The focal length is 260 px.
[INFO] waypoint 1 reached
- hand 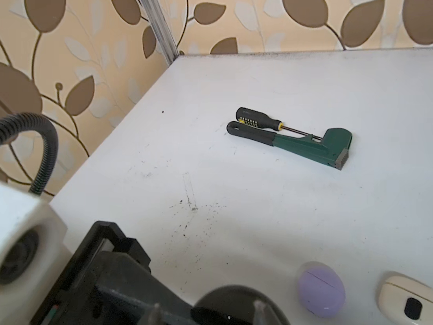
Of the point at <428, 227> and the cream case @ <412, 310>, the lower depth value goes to the cream case @ <412, 310>.
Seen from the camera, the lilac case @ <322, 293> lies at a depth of 303mm.
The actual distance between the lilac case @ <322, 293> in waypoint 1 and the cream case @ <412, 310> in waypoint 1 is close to 81mm.
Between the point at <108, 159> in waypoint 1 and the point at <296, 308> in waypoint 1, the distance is 478mm.
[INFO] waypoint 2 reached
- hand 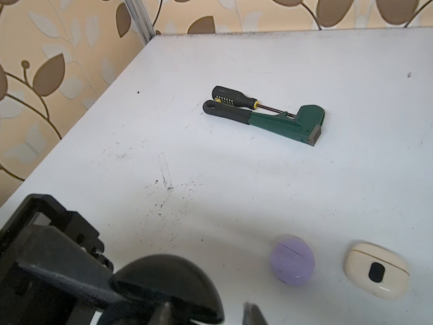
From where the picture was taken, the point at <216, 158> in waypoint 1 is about 495mm away.
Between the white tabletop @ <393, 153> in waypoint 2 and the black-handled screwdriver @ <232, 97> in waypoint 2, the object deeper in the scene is the black-handled screwdriver.
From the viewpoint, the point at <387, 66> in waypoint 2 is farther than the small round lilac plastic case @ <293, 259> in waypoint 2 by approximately 165mm.
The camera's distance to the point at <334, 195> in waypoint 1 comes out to 380mm.
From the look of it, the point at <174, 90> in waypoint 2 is 604mm from the camera.
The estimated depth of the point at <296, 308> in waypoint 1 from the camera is 303mm.
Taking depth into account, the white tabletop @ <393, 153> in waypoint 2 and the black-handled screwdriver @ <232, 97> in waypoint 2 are 263mm apart.
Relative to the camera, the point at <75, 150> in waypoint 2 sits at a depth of 564mm.
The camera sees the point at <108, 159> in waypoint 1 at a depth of 597mm.
